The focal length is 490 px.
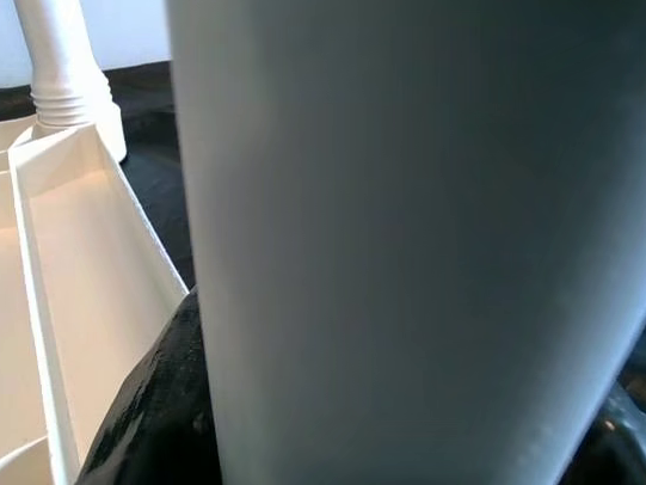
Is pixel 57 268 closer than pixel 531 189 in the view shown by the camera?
No

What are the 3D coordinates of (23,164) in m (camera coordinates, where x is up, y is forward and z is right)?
(0.046, 0.274, -0.176)

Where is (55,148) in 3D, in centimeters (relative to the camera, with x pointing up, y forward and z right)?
(5.8, 28.9, -16.5)

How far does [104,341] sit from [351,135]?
0.17m

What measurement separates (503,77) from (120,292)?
0.20 m

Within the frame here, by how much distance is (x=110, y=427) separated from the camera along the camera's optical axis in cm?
6.1

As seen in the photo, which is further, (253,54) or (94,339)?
(94,339)

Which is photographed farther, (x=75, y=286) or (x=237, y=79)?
(x=75, y=286)

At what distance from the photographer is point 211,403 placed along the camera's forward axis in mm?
61

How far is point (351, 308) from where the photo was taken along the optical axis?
0.172 feet

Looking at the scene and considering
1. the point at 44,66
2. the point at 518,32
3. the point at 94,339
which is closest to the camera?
the point at 518,32

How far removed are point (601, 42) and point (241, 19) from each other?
3.1 centimetres

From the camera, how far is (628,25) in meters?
0.04

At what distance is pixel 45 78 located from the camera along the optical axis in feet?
0.97

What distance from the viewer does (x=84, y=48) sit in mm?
297

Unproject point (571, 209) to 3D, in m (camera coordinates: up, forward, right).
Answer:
(0.003, 0.047, 0.024)

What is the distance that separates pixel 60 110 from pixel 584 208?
1.082 ft

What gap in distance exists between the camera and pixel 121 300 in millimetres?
205

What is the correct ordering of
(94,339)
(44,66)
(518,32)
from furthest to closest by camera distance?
(44,66), (94,339), (518,32)

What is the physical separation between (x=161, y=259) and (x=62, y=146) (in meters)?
0.14

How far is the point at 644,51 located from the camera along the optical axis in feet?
0.14

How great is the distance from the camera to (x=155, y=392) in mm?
61

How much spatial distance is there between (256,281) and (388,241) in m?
0.02
